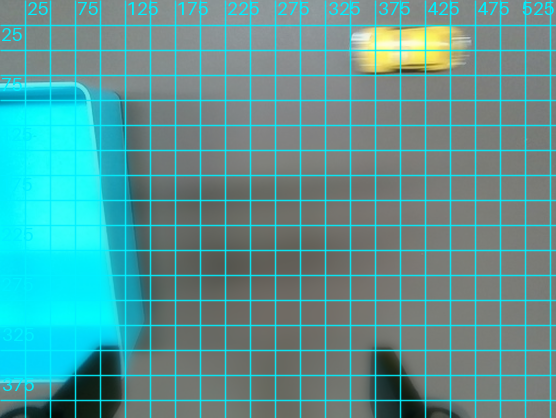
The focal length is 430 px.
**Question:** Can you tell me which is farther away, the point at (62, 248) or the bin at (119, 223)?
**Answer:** Of the point at (62, 248) and the bin at (119, 223), the more distant from the viewpoint is the point at (62, 248).

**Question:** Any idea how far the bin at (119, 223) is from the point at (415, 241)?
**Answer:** As the crow flies, the bin at (119, 223) to the point at (415, 241) is 13.9 in.

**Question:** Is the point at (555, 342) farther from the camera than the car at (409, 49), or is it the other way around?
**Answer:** Ranking the point at (555, 342) and the car at (409, 49) by depth, the farther comes out as the point at (555, 342).

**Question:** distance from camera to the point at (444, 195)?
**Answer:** Along the camera's viewing axis, the point at (444, 195) is 20.4 in out.

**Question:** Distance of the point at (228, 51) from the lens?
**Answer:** Relative to the camera, the point at (228, 51) sits at a depth of 18.5 in.

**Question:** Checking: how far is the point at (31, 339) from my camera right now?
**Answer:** Measured from the camera, the point at (31, 339) is 21.2 in away.

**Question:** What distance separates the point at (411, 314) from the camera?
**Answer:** The point at (411, 314) lies at roughly 22.3 in from the camera.

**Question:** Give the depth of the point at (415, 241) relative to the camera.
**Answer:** The picture puts the point at (415, 241) at a depth of 21.1 in.

